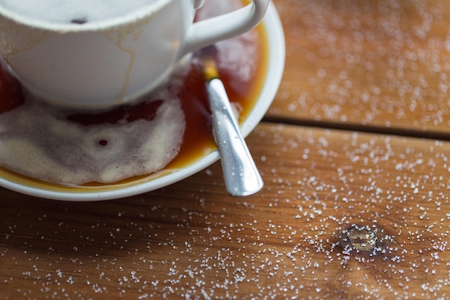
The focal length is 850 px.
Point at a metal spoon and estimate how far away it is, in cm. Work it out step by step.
Position in the image: (228, 135)
Opposite edges: (204, 49), (247, 194)
Apparent size = sqrt((247 - 204)**2 + (194 - 49)**2) = 151 px
Real size ~ 7.5 cm
Depth = focal length * real size / apparent size = 850 * 7.5 / 151 = 42.2 cm
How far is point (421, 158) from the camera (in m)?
0.464
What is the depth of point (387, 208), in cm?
44.1
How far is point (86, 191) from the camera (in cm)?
41.1
